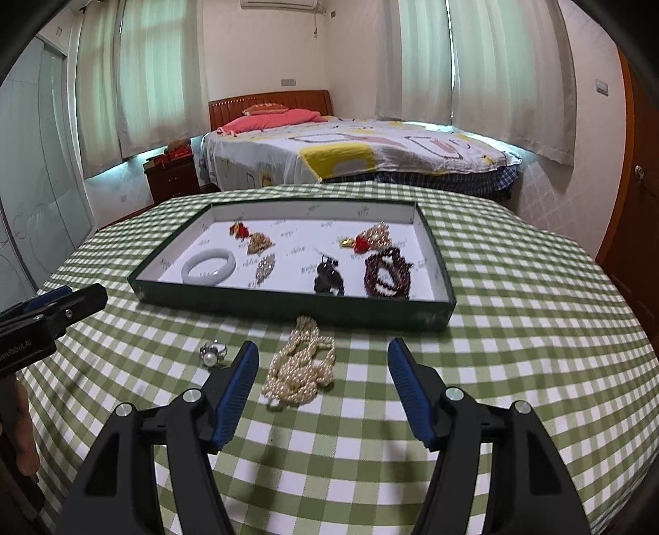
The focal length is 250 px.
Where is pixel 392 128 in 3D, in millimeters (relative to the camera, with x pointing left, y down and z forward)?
(-426, -928, 1266)

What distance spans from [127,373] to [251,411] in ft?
0.424

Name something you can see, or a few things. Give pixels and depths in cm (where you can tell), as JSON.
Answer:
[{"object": "dark red bead bracelet", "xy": [388, 273]}, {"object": "pearl ring", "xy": [213, 353]}, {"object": "pearl necklace", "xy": [301, 364]}, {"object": "bed", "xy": [350, 152], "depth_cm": 59.5}, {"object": "dark green tray", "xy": [288, 305], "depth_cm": 19.8}, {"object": "pale jade bangle", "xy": [209, 266]}]

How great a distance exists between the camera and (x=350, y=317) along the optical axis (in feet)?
0.641

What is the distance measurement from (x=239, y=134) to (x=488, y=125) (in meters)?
1.749

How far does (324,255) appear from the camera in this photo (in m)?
0.291

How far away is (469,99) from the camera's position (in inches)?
43.19

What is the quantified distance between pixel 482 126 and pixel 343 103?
65.83 inches

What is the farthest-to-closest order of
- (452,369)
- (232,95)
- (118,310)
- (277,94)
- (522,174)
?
(277,94) → (232,95) → (522,174) → (118,310) → (452,369)

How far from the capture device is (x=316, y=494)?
0.106 m

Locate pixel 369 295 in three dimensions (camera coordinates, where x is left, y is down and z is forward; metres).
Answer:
(-0.044, 0.012, 0.229)

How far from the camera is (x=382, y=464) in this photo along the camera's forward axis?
4.64 inches

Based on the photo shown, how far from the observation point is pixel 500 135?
103.6cm

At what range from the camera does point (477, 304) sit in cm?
21.5

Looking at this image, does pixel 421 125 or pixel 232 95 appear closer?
pixel 421 125

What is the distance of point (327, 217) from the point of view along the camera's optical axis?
0.363 meters

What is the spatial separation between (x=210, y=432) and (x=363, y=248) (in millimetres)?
258

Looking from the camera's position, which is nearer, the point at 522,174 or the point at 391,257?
the point at 391,257
